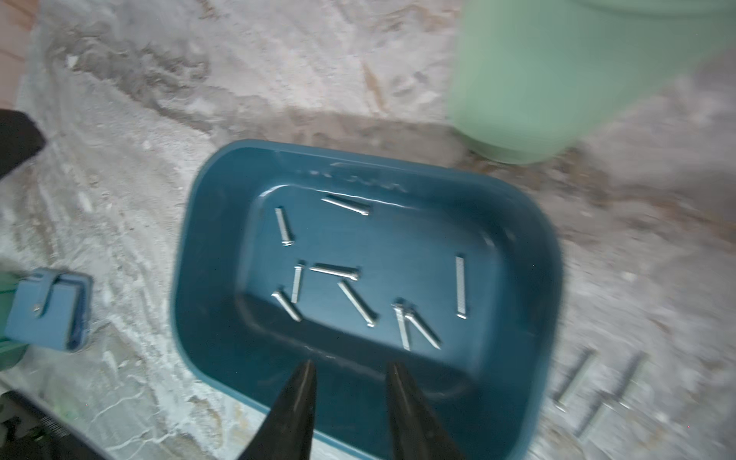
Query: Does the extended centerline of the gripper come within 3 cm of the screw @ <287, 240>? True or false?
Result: false
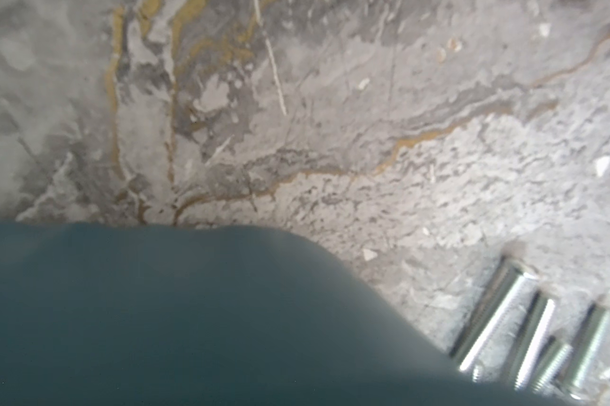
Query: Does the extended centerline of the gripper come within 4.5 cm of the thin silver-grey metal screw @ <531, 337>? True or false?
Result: false
